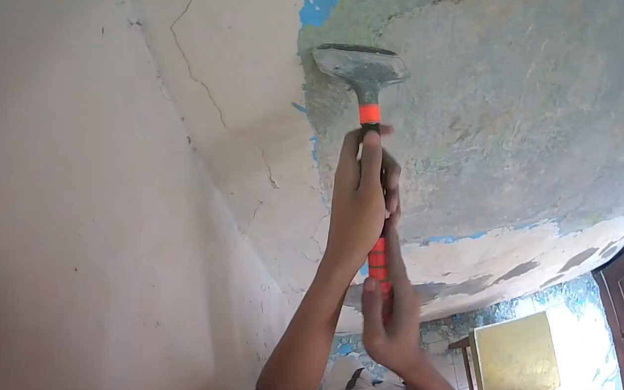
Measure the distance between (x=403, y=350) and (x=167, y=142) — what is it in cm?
37.0

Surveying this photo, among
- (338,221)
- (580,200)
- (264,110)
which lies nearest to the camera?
(338,221)

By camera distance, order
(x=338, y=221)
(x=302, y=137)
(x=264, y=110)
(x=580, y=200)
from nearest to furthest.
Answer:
(x=338, y=221), (x=264, y=110), (x=302, y=137), (x=580, y=200)

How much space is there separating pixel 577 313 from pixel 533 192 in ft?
5.165

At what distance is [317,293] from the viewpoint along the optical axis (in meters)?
0.301

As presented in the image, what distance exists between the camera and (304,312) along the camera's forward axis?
313 mm

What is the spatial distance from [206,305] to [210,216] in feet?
0.463

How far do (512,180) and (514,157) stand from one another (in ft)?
0.241

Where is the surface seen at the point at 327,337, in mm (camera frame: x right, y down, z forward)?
(16, 163, 321)

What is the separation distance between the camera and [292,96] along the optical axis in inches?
14.05

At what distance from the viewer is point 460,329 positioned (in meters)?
1.390

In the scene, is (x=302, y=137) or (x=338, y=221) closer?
(x=338, y=221)

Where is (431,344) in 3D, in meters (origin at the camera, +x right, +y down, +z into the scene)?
(0.613, 0.788, 1.361)

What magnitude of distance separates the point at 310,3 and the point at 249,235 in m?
0.465

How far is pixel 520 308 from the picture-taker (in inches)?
54.34

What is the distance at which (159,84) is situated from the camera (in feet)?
1.042

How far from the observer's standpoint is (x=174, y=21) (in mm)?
262

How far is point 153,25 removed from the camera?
26.2 centimetres

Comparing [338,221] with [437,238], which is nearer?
[338,221]

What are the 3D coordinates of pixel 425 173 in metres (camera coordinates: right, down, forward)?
(0.188, -0.036, 0.480)

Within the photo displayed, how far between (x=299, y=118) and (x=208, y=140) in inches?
5.24

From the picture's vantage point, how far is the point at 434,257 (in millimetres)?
746
